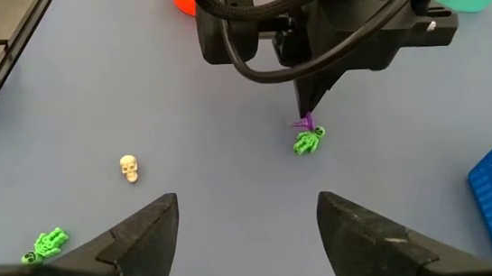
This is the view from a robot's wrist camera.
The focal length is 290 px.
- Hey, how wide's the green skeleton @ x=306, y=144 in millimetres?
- 20 millimetres.
